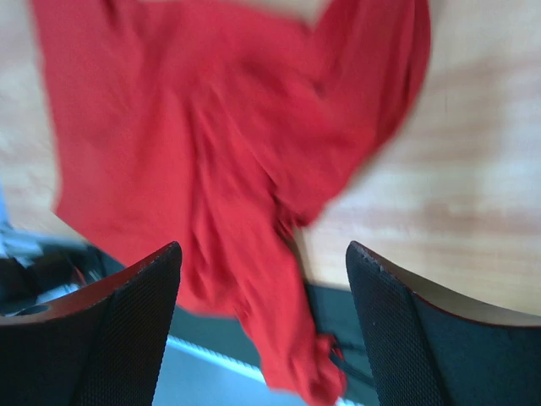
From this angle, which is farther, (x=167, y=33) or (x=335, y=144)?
(x=167, y=33)

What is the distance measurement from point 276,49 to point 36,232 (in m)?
0.632

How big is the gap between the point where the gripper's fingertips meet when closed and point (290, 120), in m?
0.145

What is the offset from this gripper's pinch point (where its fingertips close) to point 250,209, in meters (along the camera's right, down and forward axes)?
(-0.014, -0.013, 0.153)

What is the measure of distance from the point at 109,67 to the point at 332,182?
1.108 ft

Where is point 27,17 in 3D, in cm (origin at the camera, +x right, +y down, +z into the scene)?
(-36.8, -28.3, 49.8)

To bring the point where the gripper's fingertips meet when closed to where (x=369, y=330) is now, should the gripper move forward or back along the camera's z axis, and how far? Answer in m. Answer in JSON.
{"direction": "back", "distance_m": 0.033}

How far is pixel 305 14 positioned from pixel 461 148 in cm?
15.8

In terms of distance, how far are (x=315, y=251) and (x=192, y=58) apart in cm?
23.0

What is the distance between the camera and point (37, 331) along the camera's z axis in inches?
2.14

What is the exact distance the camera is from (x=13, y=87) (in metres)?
0.572

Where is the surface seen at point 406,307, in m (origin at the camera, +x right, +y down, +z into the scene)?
(0.037, 0.028, 0.086)

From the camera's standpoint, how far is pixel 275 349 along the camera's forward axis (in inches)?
12.86

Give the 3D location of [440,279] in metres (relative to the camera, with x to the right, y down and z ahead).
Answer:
(0.134, 0.060, 0.250)

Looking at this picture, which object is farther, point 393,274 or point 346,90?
point 346,90

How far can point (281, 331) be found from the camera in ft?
1.038

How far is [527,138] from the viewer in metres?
0.204

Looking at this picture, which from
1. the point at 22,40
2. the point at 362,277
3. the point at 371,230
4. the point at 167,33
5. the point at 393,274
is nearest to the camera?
the point at 393,274

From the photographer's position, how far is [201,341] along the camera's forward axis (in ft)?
1.388

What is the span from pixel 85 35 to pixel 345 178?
1.324 feet

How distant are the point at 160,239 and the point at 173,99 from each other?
0.174m

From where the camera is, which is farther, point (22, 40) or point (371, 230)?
point (22, 40)

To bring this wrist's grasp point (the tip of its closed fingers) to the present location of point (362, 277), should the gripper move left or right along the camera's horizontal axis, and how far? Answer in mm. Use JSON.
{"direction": "right", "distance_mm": 37}

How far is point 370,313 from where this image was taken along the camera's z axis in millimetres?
114

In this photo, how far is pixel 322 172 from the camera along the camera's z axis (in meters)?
0.256

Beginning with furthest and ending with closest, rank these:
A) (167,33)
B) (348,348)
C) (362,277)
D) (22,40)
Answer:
(22,40) > (167,33) > (348,348) > (362,277)

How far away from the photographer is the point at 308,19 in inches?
10.27
